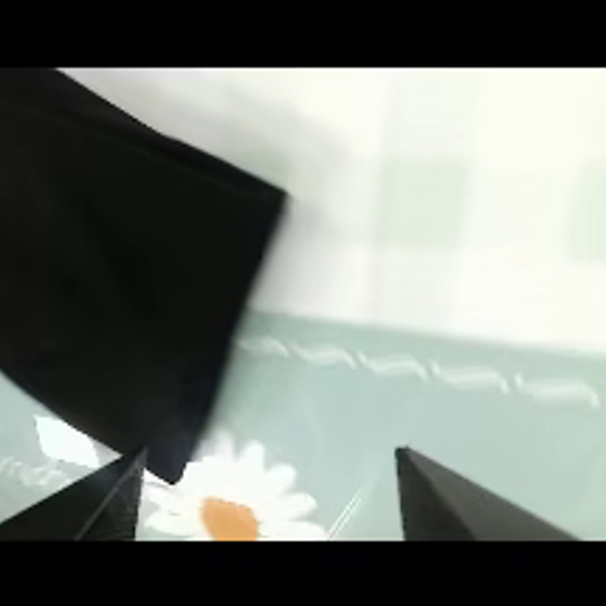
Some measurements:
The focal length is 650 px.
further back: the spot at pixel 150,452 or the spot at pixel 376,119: spot at pixel 150,452
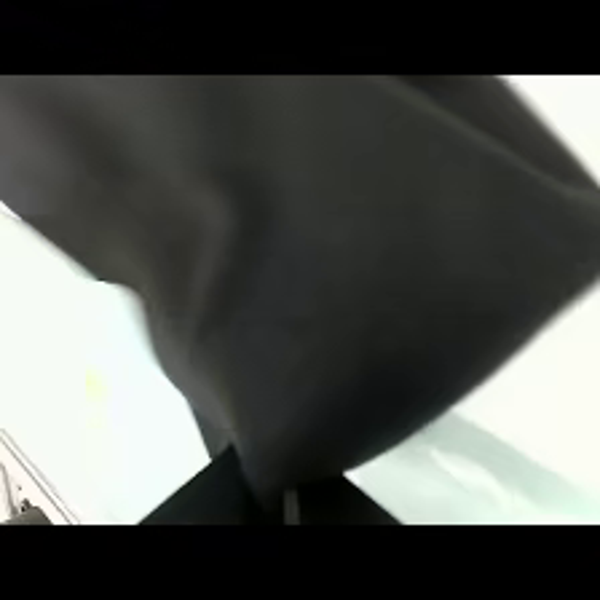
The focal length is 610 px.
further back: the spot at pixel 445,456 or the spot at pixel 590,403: spot at pixel 445,456
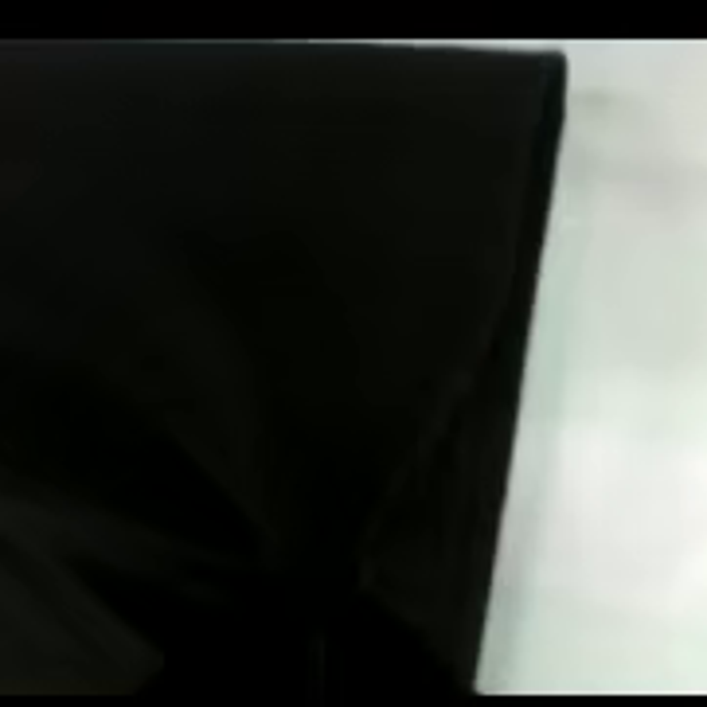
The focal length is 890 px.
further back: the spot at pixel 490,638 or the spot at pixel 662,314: spot at pixel 490,638
